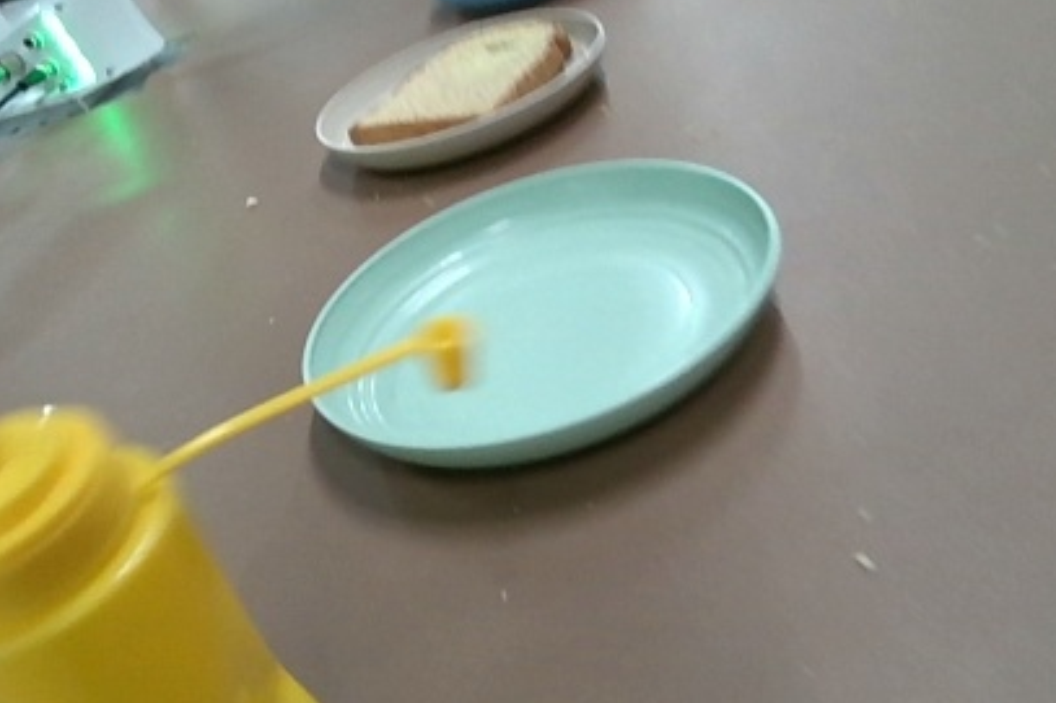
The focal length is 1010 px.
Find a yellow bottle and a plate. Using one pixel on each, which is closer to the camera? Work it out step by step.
Yellow bottle: pixel (63, 582), depth ~ 14.7 cm
Plate: pixel (426, 151), depth ~ 59.0 cm
Compare the depths: 14.7 < 59.0
Closer to the camera: yellow bottle
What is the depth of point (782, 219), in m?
0.440
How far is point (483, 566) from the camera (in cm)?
32.8
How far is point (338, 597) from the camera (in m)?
0.338
